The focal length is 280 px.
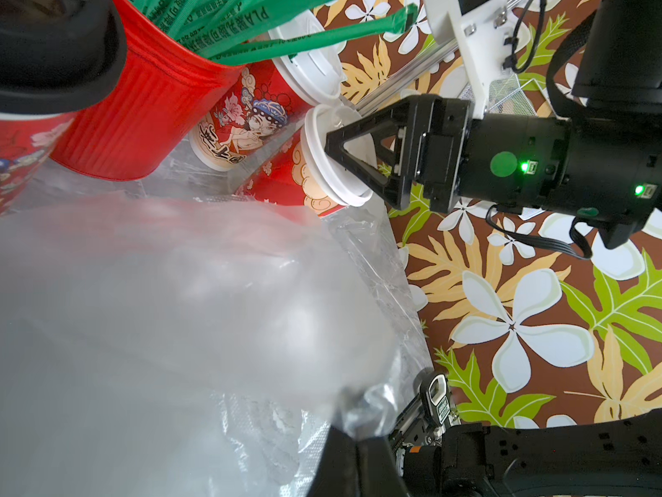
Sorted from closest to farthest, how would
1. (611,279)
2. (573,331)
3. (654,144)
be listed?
1. (654,144)
2. (611,279)
3. (573,331)

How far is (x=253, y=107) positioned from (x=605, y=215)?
287 mm

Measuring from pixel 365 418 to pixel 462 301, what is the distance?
2.206 feet

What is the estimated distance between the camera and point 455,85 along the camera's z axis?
69.7 cm

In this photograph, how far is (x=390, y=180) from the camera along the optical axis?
18.7cm

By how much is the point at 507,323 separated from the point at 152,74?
27.90 inches

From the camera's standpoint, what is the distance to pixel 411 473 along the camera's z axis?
39.8 centimetres

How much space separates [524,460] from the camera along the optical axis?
0.308m

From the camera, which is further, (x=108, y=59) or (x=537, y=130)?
(x=537, y=130)

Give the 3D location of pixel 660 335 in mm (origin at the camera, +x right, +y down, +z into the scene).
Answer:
(582, 144, 453)

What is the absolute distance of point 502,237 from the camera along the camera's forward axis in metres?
0.615

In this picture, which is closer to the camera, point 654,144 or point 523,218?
point 654,144

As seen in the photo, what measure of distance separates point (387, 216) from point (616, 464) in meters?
0.565

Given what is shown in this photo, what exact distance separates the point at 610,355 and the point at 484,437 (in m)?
0.362

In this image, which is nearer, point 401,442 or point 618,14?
point 618,14

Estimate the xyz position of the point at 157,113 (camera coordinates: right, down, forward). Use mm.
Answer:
(-122, -89, 210)

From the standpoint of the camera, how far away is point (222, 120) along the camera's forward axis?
30.2cm

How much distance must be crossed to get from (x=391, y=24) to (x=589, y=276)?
2.007ft

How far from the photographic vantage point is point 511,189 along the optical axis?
0.171m

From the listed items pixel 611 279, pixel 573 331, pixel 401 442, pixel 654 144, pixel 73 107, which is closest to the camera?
pixel 73 107

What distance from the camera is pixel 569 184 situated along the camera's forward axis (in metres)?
0.154

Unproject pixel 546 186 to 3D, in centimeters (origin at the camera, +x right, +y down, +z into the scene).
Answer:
(13.3, -3.5, 16.2)

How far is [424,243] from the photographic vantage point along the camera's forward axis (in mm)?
734
